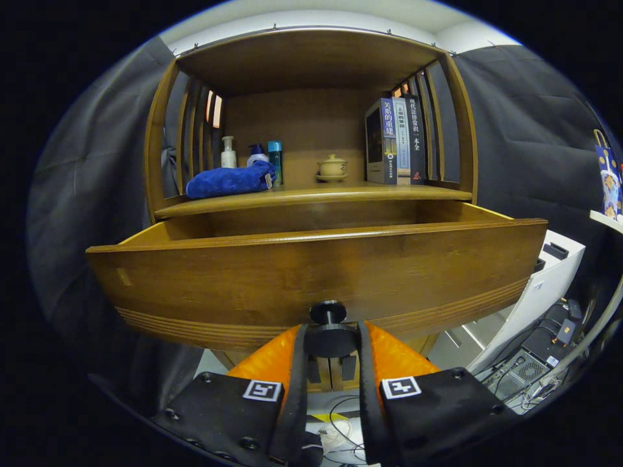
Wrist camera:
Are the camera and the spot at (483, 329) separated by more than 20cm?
Yes
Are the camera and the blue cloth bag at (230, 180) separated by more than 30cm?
Yes
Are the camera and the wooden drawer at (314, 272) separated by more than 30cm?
No
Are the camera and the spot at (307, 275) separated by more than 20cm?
No
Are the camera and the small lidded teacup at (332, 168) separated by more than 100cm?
No
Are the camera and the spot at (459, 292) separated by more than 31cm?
No
